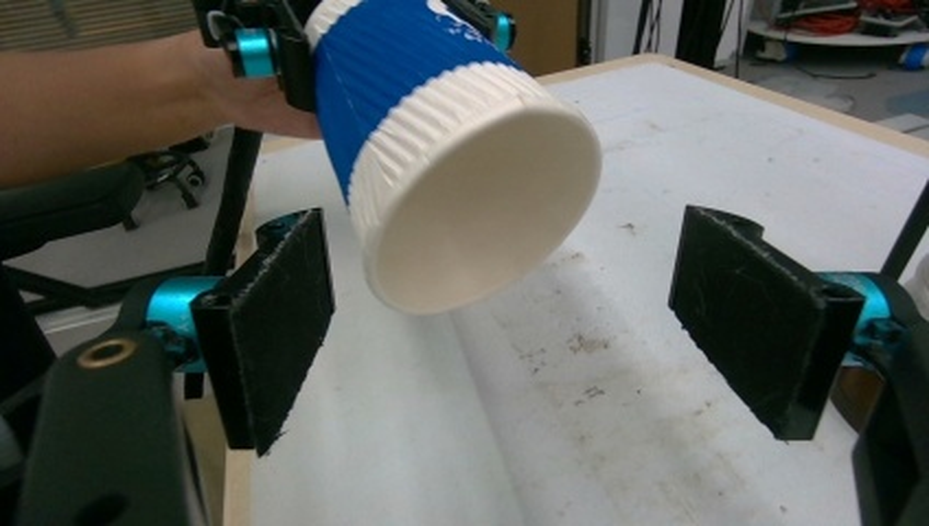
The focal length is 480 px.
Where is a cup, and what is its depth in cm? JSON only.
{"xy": [465, 154], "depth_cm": 11.2}
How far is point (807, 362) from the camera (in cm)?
7.1
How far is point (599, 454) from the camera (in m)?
0.205
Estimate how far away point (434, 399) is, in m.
0.237
